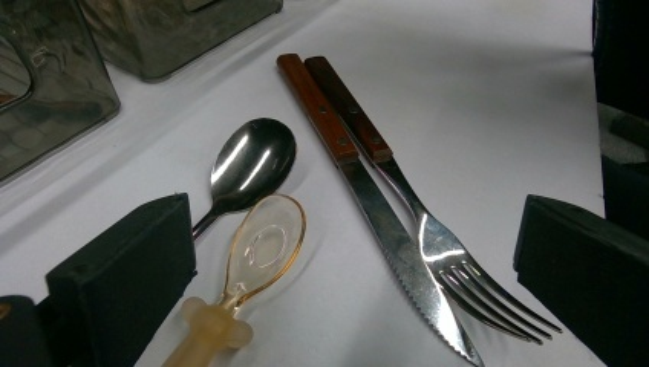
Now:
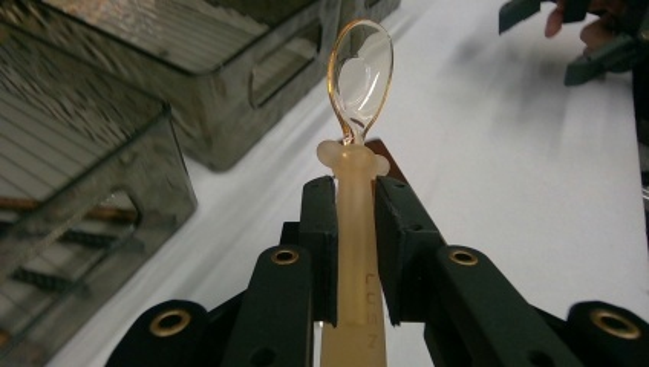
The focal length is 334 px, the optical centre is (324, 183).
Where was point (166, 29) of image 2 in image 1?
out of view
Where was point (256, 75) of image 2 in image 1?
out of view
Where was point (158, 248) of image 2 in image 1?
[68, 139]
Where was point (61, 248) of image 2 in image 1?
out of view
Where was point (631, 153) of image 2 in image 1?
[586, 85]
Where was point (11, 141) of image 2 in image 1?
out of view
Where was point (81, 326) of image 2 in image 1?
out of view
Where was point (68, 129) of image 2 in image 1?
out of view
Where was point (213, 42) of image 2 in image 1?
out of view
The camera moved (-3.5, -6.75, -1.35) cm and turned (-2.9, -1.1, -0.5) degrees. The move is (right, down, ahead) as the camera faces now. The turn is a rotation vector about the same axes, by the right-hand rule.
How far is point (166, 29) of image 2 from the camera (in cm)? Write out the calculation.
Same point in image 1: out of view, so can't triangulate
Estimated depth ≈ 31.0 cm
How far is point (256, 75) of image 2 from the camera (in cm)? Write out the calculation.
Same point in image 1: out of view, so can't triangulate
Estimated depth ≈ 19.5 cm
